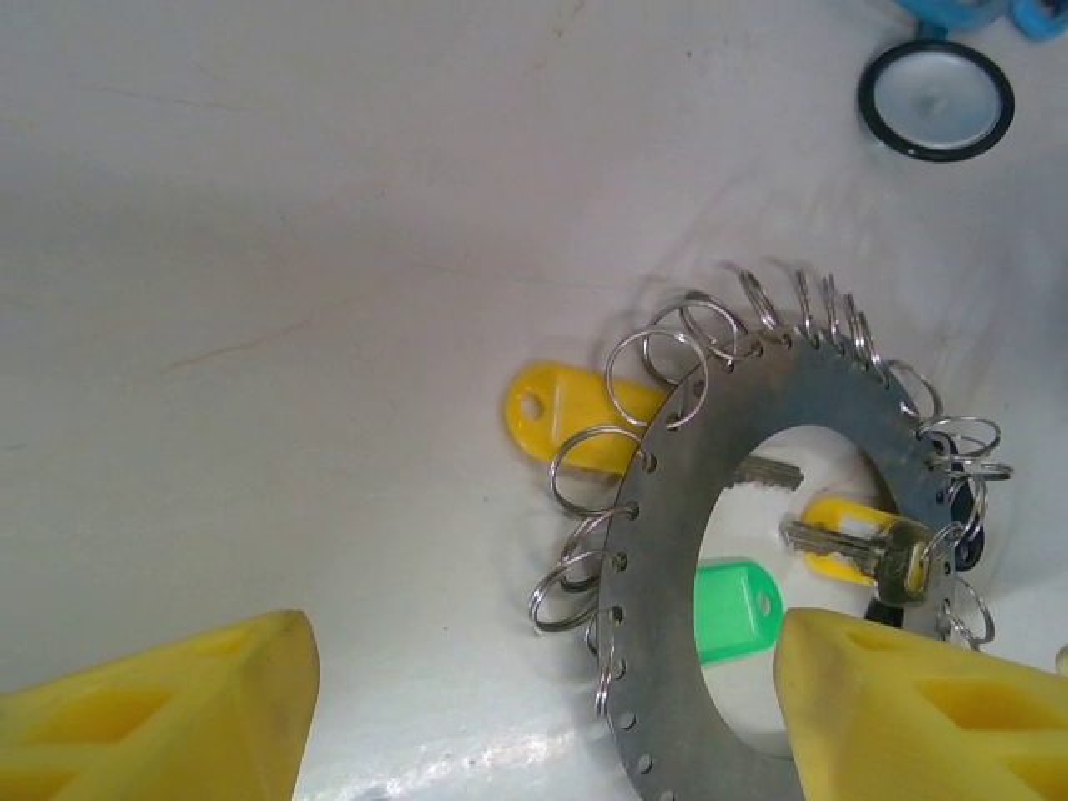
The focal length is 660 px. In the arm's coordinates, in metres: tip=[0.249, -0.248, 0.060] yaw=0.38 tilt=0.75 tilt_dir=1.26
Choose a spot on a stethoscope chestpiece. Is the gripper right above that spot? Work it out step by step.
Stethoscope chestpiece: pixel (935, 102)
Spot straight below the gripper: (432, 595)
Offset right in the picture ≈ 0.167 m
Offset up in the picture ≈ 0.144 m
Picture right, in the arm's axes = (cos(yaw), sin(yaw)) = (cos(0.38), sin(0.38)) = (0.929, 0.371)
Picture up, in the arm's axes = (-sin(yaw), cos(yaw)) = (-0.371, 0.929)
Move = offset right * picture right + offset up * picture up = 0.167 * (0.929, 0.371) + 0.144 * (-0.371, 0.929) = (0.102, 0.196) m
New position = tip + move = (0.249, -0.248) + (0.102, 0.196) = (0.351, -0.052) m
Length of the move = sqrt(0.102^2 + 0.196^2) = 0.221 m
Lined up (within 0.02 m)? 0.221 >= 0.02, so no
